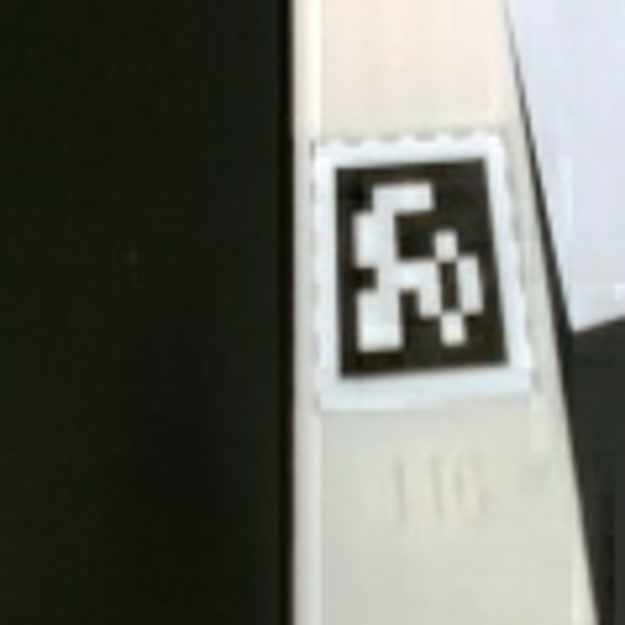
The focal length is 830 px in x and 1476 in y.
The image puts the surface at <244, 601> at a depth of 19.1 centimetres.
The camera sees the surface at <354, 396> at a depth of 9.8 centimetres.
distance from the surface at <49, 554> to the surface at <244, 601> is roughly 4.6 centimetres
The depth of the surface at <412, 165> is 11.0 centimetres.
